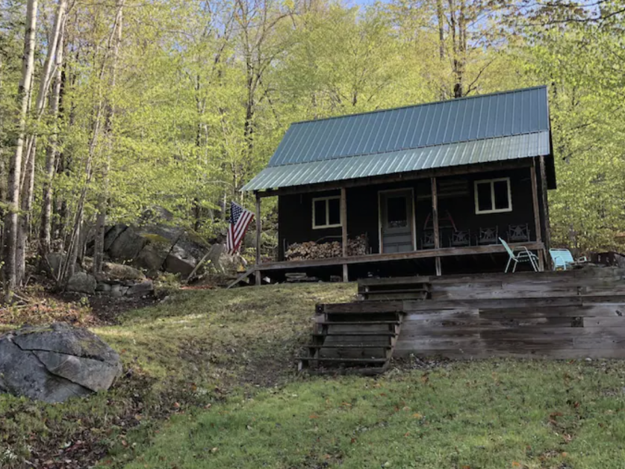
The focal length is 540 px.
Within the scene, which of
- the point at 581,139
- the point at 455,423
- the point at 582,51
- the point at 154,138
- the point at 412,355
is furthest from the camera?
the point at 581,139

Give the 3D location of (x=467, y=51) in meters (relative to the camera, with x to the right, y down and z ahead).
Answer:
(7.10, -8.48, 25.65)

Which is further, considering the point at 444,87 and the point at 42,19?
the point at 444,87

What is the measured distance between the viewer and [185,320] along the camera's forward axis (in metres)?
12.6

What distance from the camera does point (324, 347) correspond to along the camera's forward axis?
374 inches

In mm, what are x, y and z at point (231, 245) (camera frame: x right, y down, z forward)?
(-2626, 354, 17040)

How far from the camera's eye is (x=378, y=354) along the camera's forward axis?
9156 mm

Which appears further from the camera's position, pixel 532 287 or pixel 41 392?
pixel 532 287

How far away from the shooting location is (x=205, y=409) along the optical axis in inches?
281

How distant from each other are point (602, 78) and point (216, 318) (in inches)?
469

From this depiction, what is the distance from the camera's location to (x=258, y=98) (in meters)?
28.8

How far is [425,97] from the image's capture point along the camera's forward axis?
86.2 ft

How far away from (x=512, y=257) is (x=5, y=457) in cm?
1192

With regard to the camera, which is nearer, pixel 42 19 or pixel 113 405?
pixel 113 405

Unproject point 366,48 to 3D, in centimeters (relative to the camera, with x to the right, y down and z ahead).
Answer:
(238, -839, 2465)

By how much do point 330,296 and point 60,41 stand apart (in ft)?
38.8

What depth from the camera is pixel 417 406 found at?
21.8 ft

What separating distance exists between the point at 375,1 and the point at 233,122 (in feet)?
27.8

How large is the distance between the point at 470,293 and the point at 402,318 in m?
1.67

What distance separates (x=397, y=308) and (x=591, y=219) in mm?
17935

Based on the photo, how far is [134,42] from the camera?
20314mm

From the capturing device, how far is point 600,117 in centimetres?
2152

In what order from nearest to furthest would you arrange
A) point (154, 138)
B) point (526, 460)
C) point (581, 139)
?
point (526, 460) < point (154, 138) < point (581, 139)
